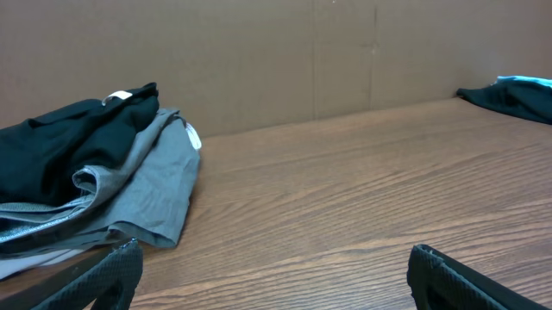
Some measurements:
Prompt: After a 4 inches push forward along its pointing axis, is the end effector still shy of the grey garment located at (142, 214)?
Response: Yes

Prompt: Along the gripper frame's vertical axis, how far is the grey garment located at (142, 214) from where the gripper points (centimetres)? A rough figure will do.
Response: Move 12 centimetres down.

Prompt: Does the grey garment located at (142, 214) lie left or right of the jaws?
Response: Left, as far as I can tell.

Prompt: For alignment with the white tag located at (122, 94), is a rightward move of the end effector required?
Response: No

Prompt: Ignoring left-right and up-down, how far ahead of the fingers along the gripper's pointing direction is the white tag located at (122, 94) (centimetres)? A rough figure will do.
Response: Close to 30 centimetres.

